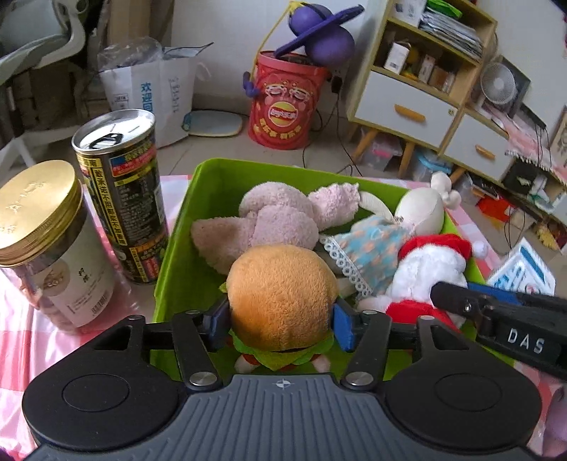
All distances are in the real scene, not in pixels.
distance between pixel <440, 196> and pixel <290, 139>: 0.787 meters
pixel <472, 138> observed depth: 0.773 meters
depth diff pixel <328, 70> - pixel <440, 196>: 0.562 meters
